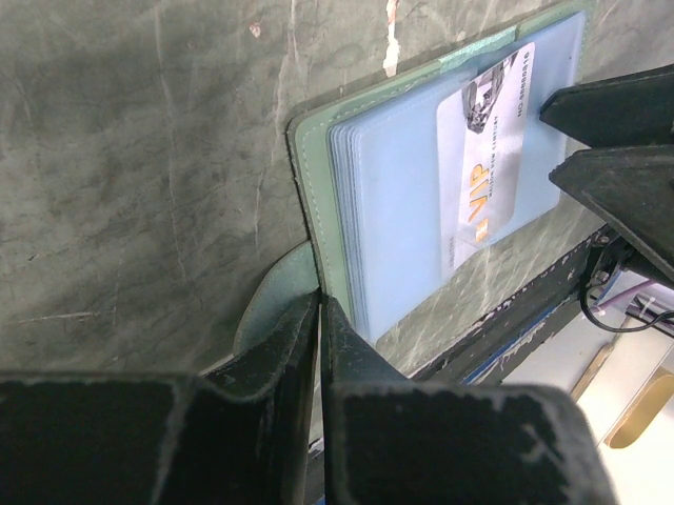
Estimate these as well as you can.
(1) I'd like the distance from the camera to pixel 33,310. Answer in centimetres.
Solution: 9.2 centimetres
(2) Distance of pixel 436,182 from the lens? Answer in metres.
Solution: 0.150 metres
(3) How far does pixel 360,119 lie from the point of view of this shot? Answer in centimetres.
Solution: 11.7 centimetres
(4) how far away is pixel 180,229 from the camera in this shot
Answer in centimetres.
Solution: 10.6 centimetres
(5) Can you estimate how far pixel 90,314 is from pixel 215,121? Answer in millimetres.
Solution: 56 millimetres
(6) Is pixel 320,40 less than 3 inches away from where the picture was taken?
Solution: no
